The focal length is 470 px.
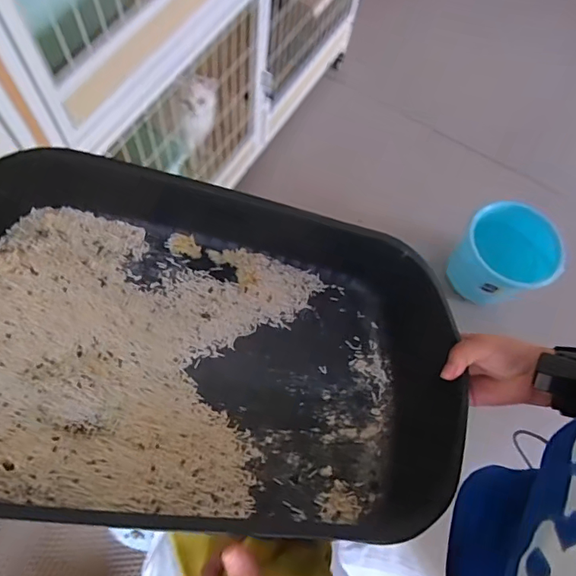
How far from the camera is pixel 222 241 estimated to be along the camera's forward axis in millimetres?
531

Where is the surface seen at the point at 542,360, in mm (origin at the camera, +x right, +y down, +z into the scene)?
(221, 63, 415)

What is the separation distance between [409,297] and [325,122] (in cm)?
134.0

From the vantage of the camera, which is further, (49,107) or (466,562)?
(49,107)

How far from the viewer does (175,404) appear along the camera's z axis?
43.7cm

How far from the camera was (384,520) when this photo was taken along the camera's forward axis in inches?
15.09

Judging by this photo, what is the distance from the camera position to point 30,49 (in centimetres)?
52.7

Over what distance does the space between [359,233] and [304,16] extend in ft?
3.27

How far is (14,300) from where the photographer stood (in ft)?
1.37

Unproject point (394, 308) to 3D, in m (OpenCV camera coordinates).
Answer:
(0.124, 0.024, 0.550)

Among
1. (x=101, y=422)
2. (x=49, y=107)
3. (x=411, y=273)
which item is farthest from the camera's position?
(x=49, y=107)

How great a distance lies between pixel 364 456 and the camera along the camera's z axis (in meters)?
0.47

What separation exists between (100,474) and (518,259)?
1.19m

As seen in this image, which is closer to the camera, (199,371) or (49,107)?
(199,371)

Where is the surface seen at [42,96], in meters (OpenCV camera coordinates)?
(-0.304, -0.237, 0.565)

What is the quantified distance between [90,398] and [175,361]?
9.3 centimetres

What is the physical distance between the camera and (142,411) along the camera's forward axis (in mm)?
417

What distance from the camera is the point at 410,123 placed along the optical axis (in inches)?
64.14

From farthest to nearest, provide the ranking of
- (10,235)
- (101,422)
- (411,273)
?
(411,273) > (10,235) > (101,422)

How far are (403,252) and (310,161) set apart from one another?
1.36 m

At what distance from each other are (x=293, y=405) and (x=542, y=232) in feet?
3.56

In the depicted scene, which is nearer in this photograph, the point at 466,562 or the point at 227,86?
the point at 466,562

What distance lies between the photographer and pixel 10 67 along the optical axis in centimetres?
50.9
